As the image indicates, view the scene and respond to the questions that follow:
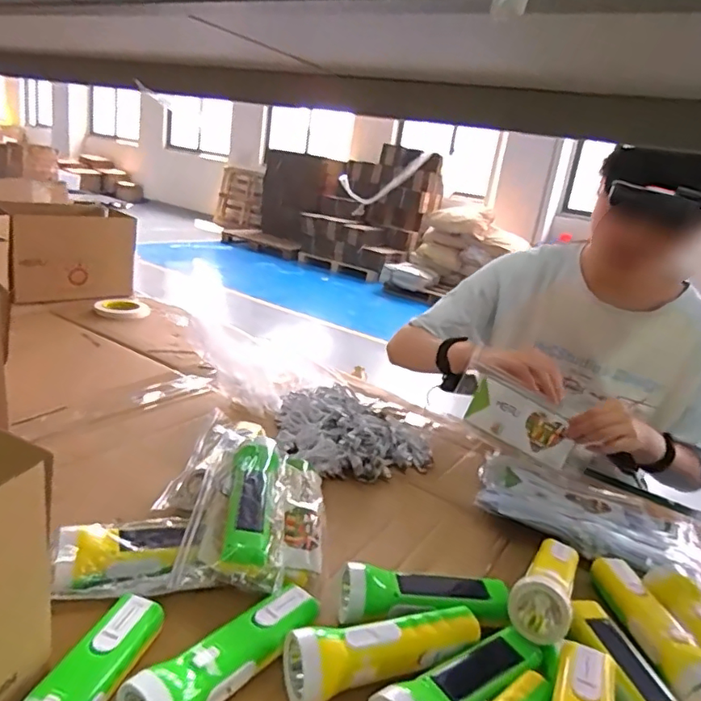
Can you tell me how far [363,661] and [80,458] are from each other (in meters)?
0.439

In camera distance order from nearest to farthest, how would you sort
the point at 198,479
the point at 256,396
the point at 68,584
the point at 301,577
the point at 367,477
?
the point at 68,584 → the point at 301,577 → the point at 198,479 → the point at 367,477 → the point at 256,396

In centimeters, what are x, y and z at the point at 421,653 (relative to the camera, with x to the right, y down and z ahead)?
(6.1, 25.6, 47.1)

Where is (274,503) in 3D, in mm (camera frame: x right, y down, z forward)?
(-80, 164, 595)

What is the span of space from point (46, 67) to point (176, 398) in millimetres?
617

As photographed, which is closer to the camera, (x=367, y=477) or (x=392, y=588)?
(x=392, y=588)

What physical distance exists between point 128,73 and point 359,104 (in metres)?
0.401

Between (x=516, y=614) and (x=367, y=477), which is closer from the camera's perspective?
(x=516, y=614)

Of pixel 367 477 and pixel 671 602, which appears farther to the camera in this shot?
pixel 367 477

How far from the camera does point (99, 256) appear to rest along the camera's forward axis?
52.93 inches

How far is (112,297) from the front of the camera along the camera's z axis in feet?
4.392

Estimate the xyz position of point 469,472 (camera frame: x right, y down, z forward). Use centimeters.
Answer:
(17.9, 18.2, 81.6)

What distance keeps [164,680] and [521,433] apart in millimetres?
569

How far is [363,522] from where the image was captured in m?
0.684

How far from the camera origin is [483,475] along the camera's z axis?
0.807 m

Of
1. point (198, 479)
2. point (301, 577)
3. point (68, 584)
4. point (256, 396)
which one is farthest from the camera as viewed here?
point (256, 396)

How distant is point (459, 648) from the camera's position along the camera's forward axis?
477 millimetres

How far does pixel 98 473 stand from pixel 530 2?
66.7 cm

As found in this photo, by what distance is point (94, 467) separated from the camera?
26.69 inches

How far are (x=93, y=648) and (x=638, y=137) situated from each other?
62.3 cm

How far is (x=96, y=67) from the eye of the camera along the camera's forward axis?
0.842 meters

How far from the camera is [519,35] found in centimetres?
37.0

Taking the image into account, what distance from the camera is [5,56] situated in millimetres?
1002
